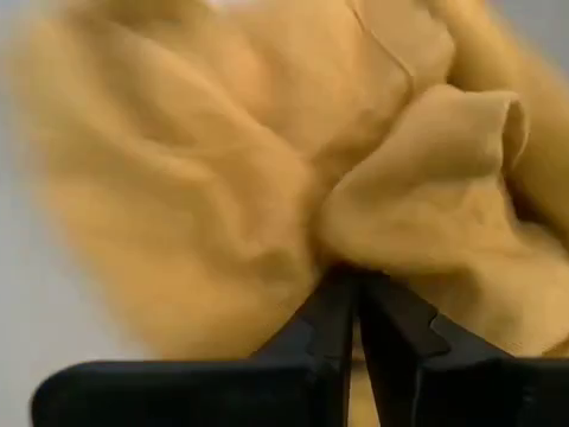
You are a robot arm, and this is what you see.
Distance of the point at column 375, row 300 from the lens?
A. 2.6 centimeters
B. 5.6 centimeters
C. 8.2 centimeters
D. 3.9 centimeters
C
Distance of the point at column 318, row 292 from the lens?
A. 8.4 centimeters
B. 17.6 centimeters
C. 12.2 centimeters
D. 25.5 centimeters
A
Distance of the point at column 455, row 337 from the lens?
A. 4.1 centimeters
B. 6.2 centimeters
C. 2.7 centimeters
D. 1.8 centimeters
B
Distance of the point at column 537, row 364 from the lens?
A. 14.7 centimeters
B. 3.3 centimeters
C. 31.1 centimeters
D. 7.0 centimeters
B
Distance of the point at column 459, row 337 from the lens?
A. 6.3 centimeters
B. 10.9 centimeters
A
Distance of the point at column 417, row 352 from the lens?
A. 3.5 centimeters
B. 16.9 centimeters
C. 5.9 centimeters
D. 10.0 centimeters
C
